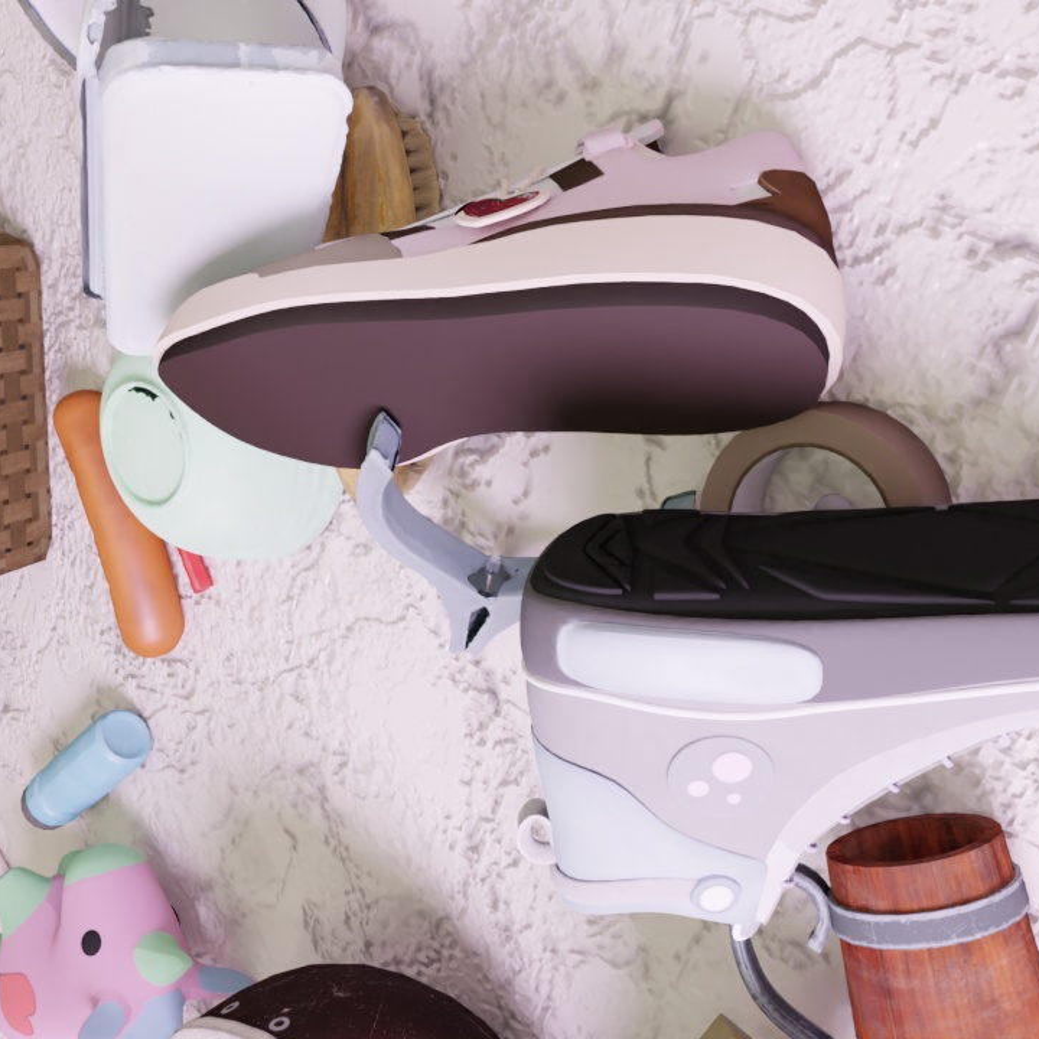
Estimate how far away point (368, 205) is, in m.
0.606
